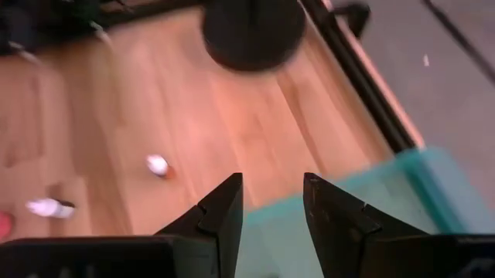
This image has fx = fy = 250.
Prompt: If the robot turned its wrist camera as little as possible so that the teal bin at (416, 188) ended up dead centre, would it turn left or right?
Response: right

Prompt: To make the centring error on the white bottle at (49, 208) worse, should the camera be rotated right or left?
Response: right

